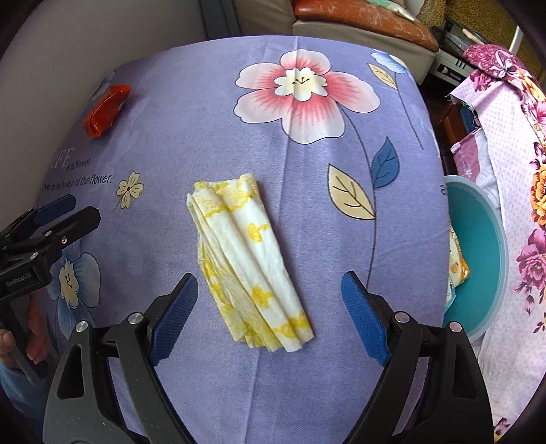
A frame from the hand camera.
[request] What's the camera depth reading for the spot at pixel column 443, row 285?
1: 13cm
2: 9cm
3: 6cm
4: 18cm
[reply] 1
[request] Which is closer to where the photo was taken from, the spot at pixel column 308, row 61 or the spot at pixel column 192, row 226?
1: the spot at pixel column 308, row 61
2: the spot at pixel column 192, row 226
[reply] 2
[request] Does the gap between the lens and the spot at pixel column 255, row 175 exceed 40cm?
1: Yes
2: No
[reply] 2
